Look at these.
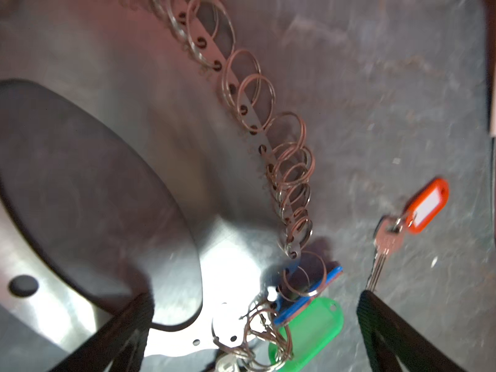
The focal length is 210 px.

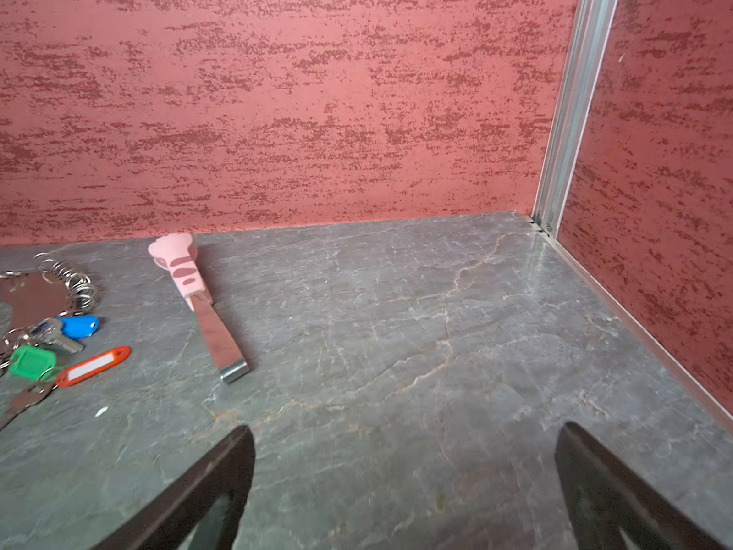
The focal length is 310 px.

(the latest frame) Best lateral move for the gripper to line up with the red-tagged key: left.
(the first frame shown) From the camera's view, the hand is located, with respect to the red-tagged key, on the left.
